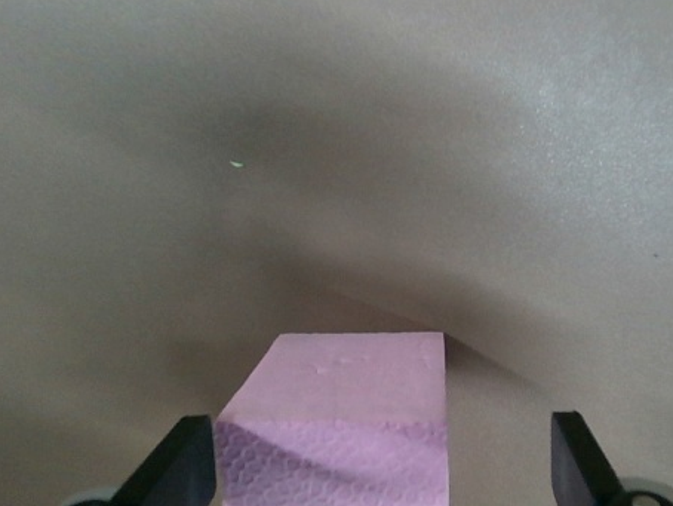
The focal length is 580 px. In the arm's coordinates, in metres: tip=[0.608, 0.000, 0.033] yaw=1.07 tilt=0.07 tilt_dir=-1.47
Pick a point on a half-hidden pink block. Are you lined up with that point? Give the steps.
Half-hidden pink block: pixel (341, 453)
Spot straight below the gripper: (383, 420)
Error right in the picture ≈ -0.008 m
Error up in the picture ≈ 0.006 m (measured in the arm's xy plane; from this camera angle, the point appears below the landing spot)
Picture right, in the arm's axes = (cos(yaw), sin(yaw)) = (cos(1.07), sin(1.07)) = (0.480, 0.877)
Picture up, in the arm's axes = (-sin(yaw), cos(yaw)) = (-0.877, 0.480)
Move = error right · picture right + error up · picture up = -0.008 · (0.480, 0.877) + 0.006 · (-0.877, 0.480) = (-0.009, -0.004) m
Goal = tip + move = (0.608, 0.000) + (-0.009, -0.004) = (0.599, -0.004) m
Length of the move = √((-0.009)² + (-0.004)²) = 0.010 m
Lined up (within 0.02 m)? 0.010 < 0.02, so yes
